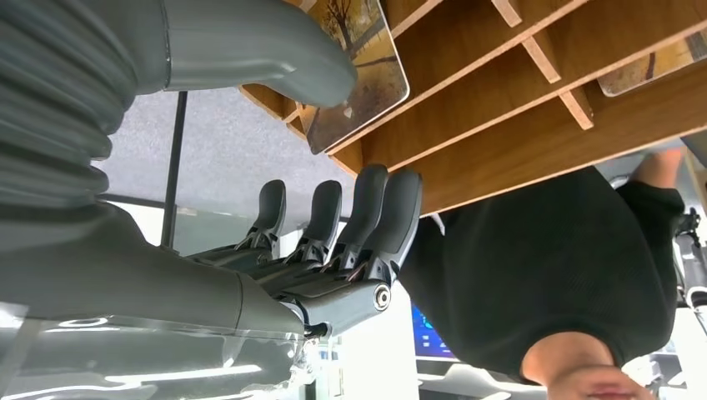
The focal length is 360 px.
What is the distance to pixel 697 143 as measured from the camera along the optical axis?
0.180 m
